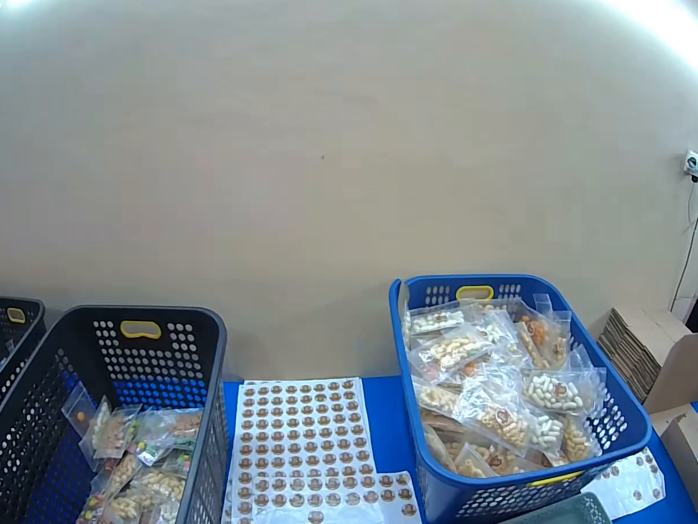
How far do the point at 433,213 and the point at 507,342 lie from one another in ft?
1.14

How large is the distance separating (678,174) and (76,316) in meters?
1.71

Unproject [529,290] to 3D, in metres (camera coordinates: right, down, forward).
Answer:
(0.480, 0.067, 0.846)

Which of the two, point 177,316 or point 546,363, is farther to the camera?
point 546,363

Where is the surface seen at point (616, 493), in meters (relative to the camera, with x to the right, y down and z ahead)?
(0.662, 0.555, 0.532)

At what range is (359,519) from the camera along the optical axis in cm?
56.7

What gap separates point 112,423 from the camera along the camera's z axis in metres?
0.62

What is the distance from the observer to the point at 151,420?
63.1 cm

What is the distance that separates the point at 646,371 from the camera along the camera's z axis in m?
0.76

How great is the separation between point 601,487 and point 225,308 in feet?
3.45

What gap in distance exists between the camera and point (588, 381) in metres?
0.57

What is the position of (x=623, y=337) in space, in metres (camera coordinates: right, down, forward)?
(0.910, 0.228, 0.888)

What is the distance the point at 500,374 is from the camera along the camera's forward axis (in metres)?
0.65

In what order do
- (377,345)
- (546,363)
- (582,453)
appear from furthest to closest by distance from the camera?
(377,345)
(546,363)
(582,453)

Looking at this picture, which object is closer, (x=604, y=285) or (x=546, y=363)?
(x=546, y=363)

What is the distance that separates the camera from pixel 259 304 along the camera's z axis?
83.6 centimetres

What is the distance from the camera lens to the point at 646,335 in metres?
0.83

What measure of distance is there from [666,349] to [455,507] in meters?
0.90

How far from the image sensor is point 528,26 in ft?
2.10

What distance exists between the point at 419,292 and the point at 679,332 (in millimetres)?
1068

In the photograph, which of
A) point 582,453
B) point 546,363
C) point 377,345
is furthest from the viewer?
point 377,345

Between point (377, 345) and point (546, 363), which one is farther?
point (377, 345)

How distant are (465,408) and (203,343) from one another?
1.716 ft
